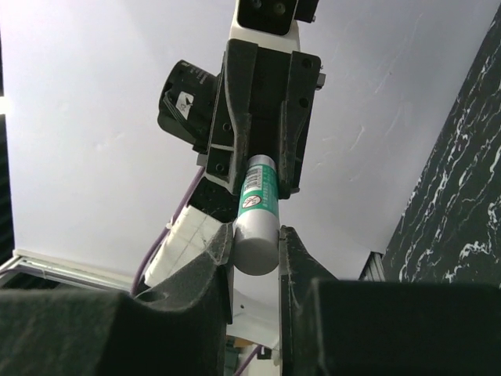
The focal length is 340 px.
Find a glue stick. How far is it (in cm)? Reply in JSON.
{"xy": [257, 221], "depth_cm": 13.7}
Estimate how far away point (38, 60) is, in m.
0.728
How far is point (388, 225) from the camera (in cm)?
81.6
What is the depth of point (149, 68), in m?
0.715
